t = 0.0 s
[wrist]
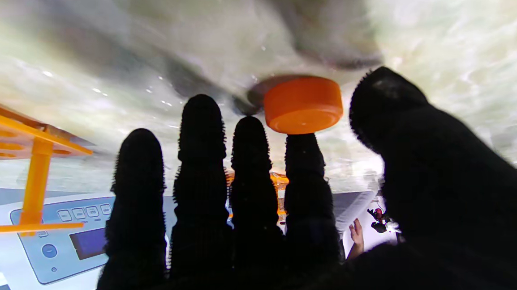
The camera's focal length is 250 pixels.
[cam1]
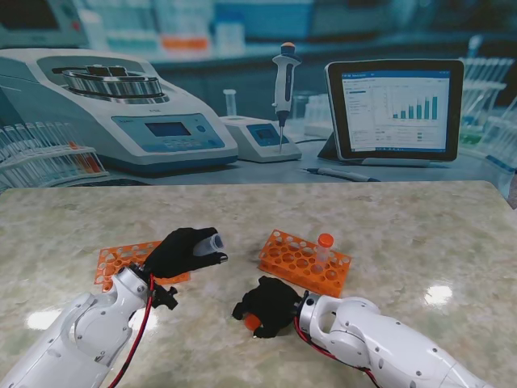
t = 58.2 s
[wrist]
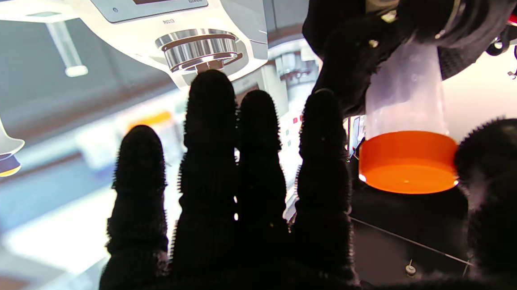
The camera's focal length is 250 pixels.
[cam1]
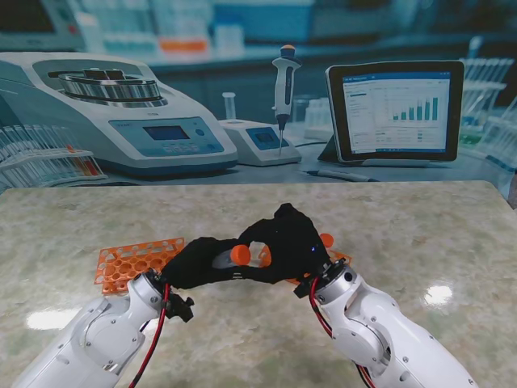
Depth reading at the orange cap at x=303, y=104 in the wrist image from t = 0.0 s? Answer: 0.094 metres
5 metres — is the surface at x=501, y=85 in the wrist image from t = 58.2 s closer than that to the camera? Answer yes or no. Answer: yes
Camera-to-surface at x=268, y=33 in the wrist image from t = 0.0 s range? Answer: 0.072 metres
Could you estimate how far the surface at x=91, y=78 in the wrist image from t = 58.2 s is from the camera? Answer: 0.498 metres
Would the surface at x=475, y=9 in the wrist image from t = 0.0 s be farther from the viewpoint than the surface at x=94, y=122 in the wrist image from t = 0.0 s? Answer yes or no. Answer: no
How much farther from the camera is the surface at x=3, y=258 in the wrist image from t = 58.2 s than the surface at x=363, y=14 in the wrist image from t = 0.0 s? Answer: 0.352 metres
